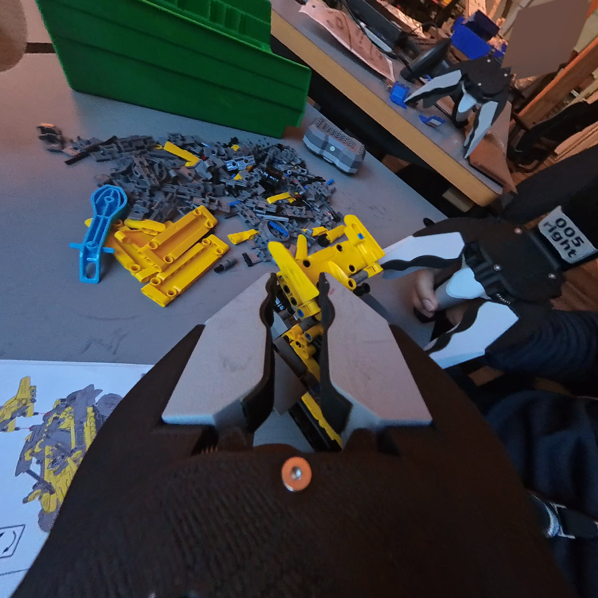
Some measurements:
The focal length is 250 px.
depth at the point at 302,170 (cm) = 37.9
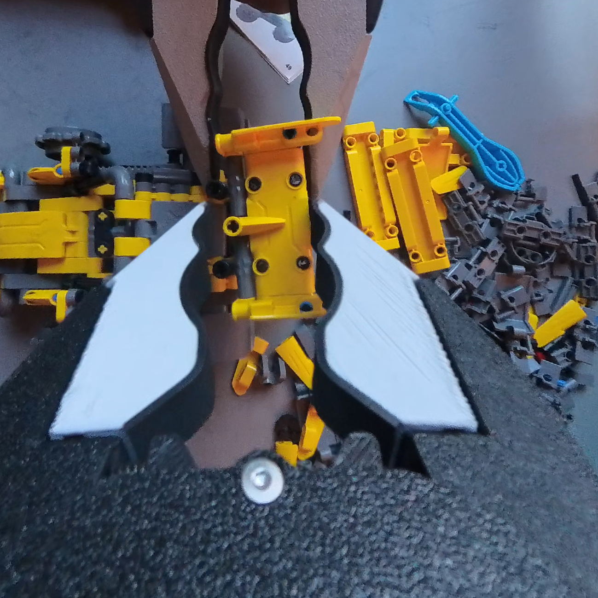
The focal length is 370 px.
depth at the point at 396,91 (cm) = 25.3
